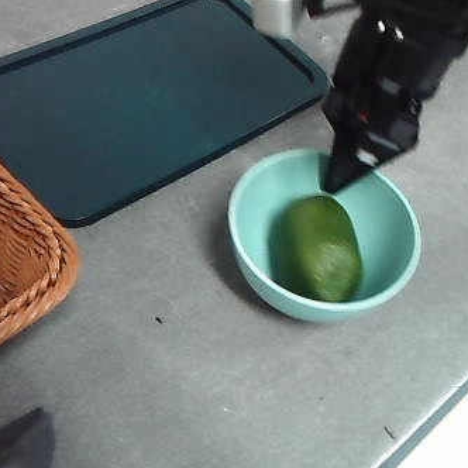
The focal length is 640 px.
Q: Left or right: which way does the dark tray @ (134, 90) travel to reach the bowl @ (392, 220) in this shot?
A: right
Q: in the frame, does the dark tray @ (134, 90) sit left or right of the avocado?
A: left
Q: Is the avocado too wide to fit in the gripper, which opens to 3 cm?
A: yes
Q: In the displayed image, does the bowl @ (392, 220) lie down or up relative to the dark tray @ (134, 90)?
A: down
Q: In the image, should the avocado move up or down to reach the dark tray @ (134, 90)?
A: up
